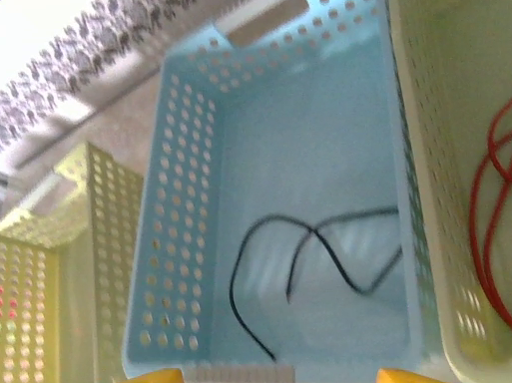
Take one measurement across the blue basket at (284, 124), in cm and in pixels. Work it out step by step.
Physical size ≈ 27.4 cm
Edge pixels: (276, 354), (288, 23)
Size in the image = √((288 − 276)² + (354 − 23)²) = 331 px
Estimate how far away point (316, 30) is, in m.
0.331
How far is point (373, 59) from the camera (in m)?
0.322
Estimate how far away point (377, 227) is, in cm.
28.1
